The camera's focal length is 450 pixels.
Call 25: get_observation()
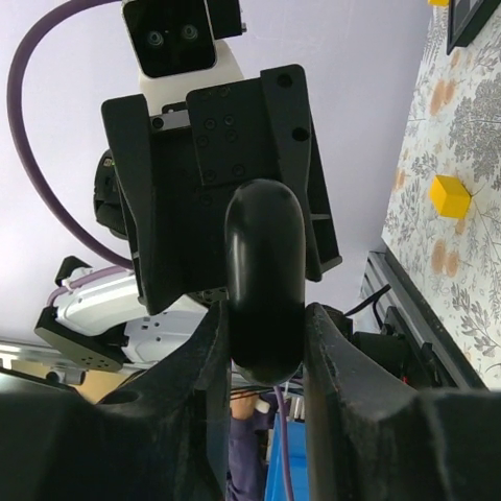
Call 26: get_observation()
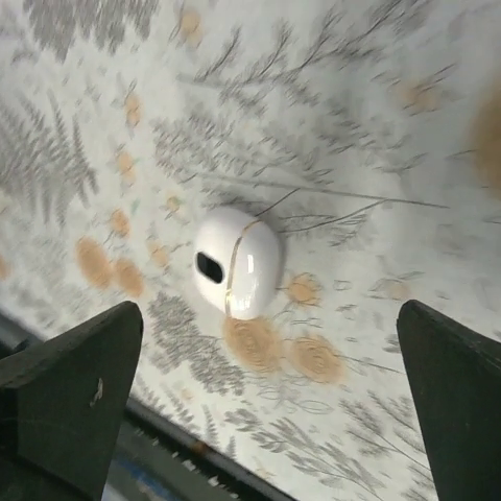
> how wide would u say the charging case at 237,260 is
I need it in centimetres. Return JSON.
{"result_cm": 4.4}
